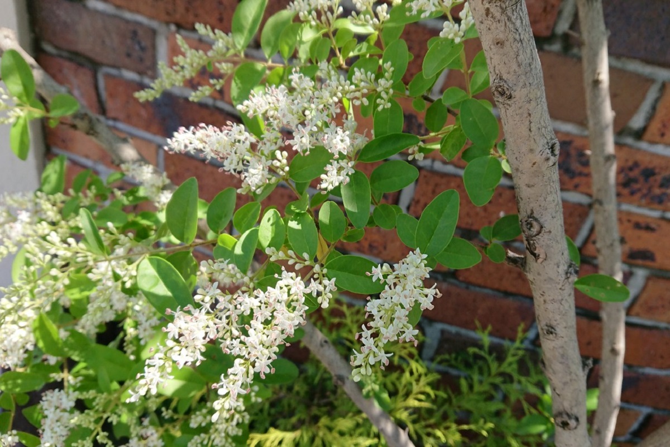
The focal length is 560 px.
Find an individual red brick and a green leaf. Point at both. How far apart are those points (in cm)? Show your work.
Individual red brick: pixel (486, 212), depth ≈ 71.0 cm
Green leaf: pixel (438, 223), depth ≈ 38.8 cm
Difference across the image ≈ 12.2 cm
Depth difference = 71.0 − 38.8 = 32.2 cm
Straight-line distance = √(difference across the image² + depth difference²) = √(12.2² + 32.2²) = 34.4 cm
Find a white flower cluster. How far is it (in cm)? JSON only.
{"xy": [392, 311], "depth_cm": 36.7}
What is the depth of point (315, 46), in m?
0.476
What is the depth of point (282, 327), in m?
0.363
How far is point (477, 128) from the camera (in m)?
0.414
